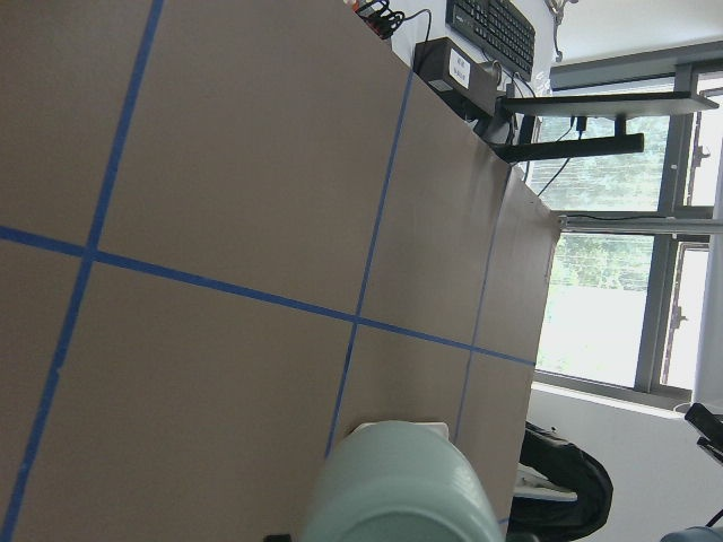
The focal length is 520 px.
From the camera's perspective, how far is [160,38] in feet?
1.618

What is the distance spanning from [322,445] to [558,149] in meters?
0.863

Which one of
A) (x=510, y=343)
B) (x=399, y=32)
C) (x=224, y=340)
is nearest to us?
(x=224, y=340)

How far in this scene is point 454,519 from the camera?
14.0 centimetres

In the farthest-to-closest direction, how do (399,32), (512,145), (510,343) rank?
(512,145) > (510,343) > (399,32)

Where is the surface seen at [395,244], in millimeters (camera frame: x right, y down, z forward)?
(54, -45, 827)

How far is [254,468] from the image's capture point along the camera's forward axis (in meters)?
0.636

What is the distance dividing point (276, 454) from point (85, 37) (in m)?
0.498

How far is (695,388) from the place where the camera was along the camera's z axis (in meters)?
2.176

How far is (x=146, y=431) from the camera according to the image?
518 mm

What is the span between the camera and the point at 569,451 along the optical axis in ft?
6.311

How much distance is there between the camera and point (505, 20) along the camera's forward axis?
1258 millimetres

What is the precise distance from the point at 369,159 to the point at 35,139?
1.437 feet

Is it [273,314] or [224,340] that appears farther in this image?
[273,314]

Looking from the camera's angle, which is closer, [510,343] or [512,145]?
[510,343]

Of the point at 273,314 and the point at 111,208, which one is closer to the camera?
the point at 111,208

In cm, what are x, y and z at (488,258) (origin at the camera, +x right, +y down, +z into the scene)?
(26.6, -3.2, 109.9)

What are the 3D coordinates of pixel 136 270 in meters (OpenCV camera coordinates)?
(-0.213, -0.003, 0.495)

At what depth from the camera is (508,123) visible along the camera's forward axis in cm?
126.4

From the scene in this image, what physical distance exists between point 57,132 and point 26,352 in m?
0.183

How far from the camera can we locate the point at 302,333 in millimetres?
680

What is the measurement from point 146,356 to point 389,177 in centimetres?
44.4

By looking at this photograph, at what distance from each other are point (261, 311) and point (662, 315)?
241.7 centimetres
